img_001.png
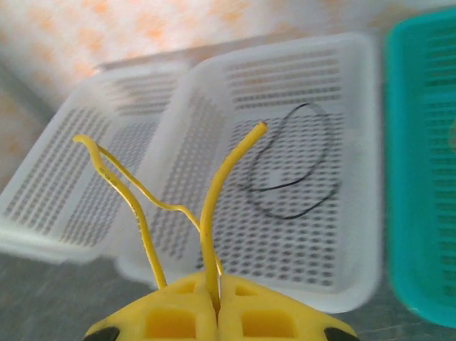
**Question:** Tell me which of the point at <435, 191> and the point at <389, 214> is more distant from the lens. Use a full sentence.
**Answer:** From the camera's viewpoint, the farther of the point at <435, 191> and the point at <389, 214> is the point at <435, 191>.

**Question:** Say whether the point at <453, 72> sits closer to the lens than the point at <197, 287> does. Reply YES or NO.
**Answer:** NO

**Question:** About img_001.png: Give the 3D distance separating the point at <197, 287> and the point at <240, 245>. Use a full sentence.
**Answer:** Between the point at <197, 287> and the point at <240, 245>, the distance is 34.9 cm.

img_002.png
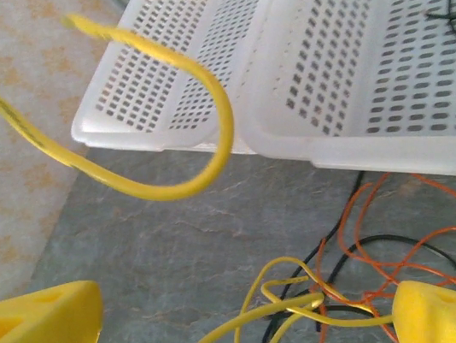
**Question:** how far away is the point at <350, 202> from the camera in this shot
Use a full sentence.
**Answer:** In camera coordinates, the point at <350, 202> has a depth of 26.0 cm.

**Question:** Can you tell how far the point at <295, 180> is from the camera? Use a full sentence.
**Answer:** The point at <295, 180> sits 30.4 cm from the camera.

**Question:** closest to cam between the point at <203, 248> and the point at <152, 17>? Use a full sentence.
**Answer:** Of the point at <203, 248> and the point at <152, 17>, the one in front from the camera's view is the point at <203, 248>.

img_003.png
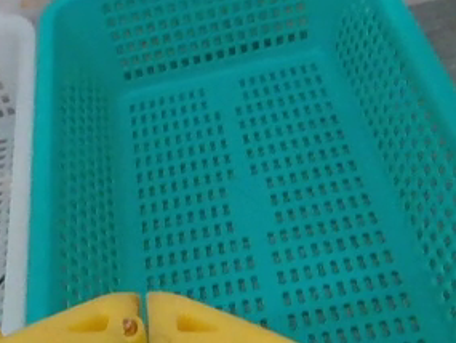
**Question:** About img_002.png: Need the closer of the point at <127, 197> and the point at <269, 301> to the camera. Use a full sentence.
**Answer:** Checking the point at <127, 197> against the point at <269, 301>, the one with less depth is the point at <269, 301>.

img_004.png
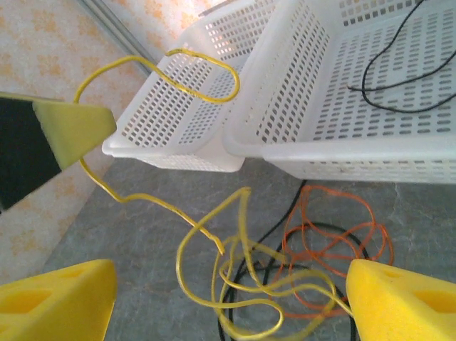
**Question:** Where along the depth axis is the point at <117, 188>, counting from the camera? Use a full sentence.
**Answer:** Seen from the camera, the point at <117, 188> lies at a depth of 58.1 cm.

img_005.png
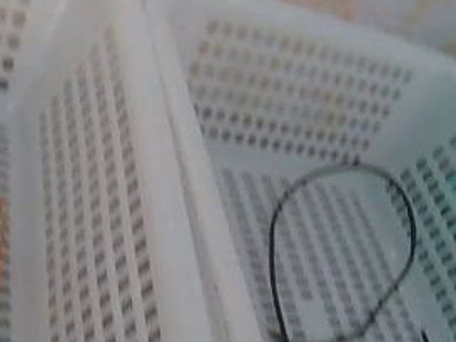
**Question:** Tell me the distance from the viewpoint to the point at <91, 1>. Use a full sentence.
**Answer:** The camera sees the point at <91, 1> at a depth of 35.7 cm.

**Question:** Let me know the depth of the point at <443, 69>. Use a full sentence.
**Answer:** The point at <443, 69> is at a depth of 48.6 cm.

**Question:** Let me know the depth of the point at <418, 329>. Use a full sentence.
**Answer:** The distance between the lens and the point at <418, 329> is 44.4 cm.

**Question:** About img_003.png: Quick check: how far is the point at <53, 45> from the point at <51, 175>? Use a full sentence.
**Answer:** Between the point at <53, 45> and the point at <51, 175>, the distance is 12.2 cm.

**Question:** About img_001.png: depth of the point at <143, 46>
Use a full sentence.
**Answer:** Relative to the camera, the point at <143, 46> sits at a depth of 57.9 cm.

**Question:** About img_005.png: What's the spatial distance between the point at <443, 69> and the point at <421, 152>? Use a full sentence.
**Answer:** The distance separating the point at <443, 69> and the point at <421, 152> is roughly 5.9 cm.

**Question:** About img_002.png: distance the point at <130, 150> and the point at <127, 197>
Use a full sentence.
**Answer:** The point at <127, 197> lies at a distance from the point at <130, 150> of about 8.2 cm.

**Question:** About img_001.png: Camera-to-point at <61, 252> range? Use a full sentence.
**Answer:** Looking through the camera, the point at <61, 252> is about 40.0 cm away.

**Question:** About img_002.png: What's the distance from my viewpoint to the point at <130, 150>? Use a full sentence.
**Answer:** The image puts the point at <130, 150> at a depth of 51.7 cm.

